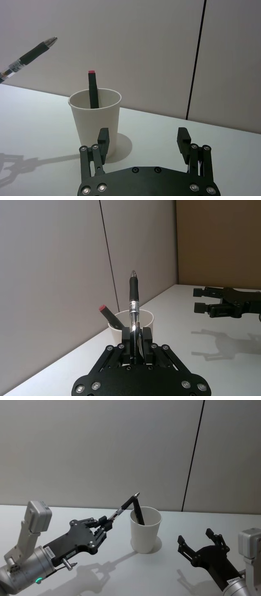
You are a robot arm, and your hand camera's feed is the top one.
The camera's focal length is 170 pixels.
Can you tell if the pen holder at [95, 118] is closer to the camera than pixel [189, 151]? no
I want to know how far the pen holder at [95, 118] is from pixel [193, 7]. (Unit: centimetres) around 29.8 centimetres
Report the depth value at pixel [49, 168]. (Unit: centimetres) around 28.3 centimetres
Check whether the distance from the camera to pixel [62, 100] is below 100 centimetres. yes
